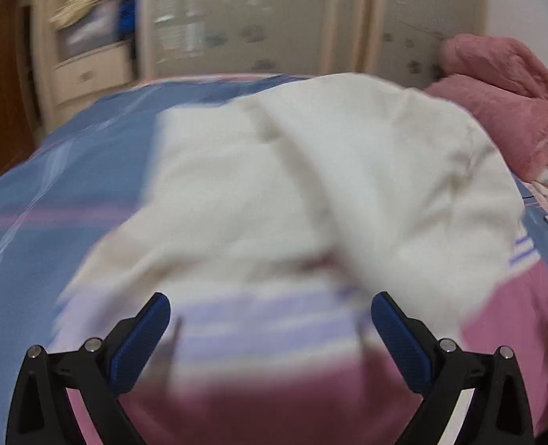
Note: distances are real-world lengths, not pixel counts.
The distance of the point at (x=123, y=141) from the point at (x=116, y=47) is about 0.900 meters.
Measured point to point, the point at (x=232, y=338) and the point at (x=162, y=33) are 1.096 meters apart.
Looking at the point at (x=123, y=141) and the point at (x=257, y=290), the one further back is the point at (x=123, y=141).
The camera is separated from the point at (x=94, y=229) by 0.175 meters.
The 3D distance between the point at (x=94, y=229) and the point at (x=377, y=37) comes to 1.265 meters.
